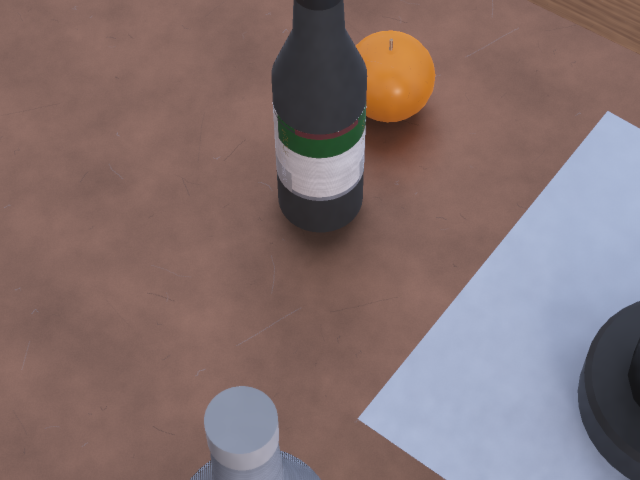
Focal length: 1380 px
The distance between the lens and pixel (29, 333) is 92.1 cm.
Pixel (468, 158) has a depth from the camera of 99.5 cm.
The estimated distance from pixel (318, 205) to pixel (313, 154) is 5.9 cm.
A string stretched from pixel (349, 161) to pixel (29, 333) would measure 24.3 cm.
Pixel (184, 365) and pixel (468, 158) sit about 25.7 cm from each other.
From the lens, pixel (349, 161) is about 90.1 cm away.
